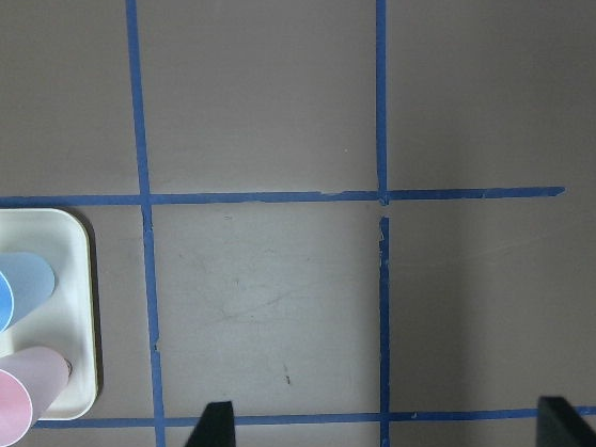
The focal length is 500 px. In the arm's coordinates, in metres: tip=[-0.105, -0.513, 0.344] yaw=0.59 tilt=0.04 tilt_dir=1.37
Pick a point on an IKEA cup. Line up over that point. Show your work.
IKEA cup: at (27, 277)
Spot straight below the gripper: (350, 258)
Offset right in the image ≈ -0.300 m
Offset up in the image ≈ -0.002 m
Image right, in the arm's axes = (cos(yaw), sin(yaw)) = (cos(0.59), sin(0.59)) = (0.831, 0.556)
Image up, in the arm's axes = (-sin(yaw), cos(yaw)) = (-0.556, 0.831)
Move = offset right × image right + offset up × image up = -0.300 × (0.831, 0.556) + (-0.002) × (-0.556, 0.831) = (-0.248, -0.168) m
Target = tip + move = (-0.105, -0.513) + (-0.248, -0.168) = (-0.353, -0.681) m
Distance to move = √((-0.248)² + (-0.168)²) = 0.300 m
Lined up to begin with (within 0.02 m)? 0.300 ≥ 0.02, so no
